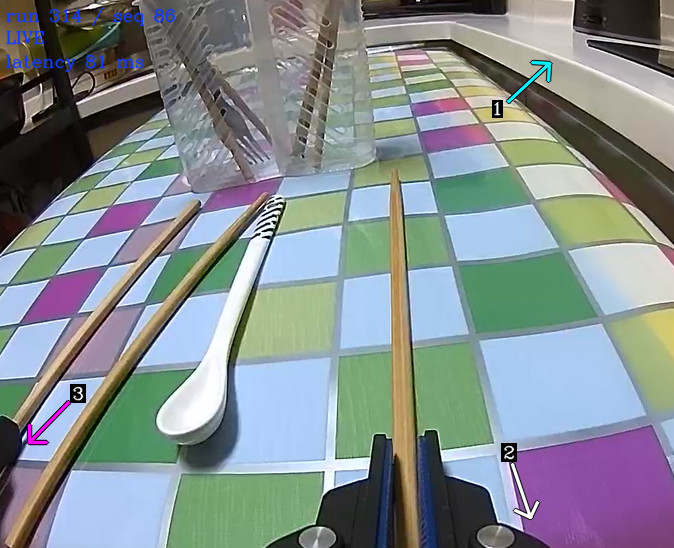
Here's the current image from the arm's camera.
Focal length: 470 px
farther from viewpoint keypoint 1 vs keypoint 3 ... keypoint 1
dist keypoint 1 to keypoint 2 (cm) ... 41.8
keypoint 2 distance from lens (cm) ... 10.1
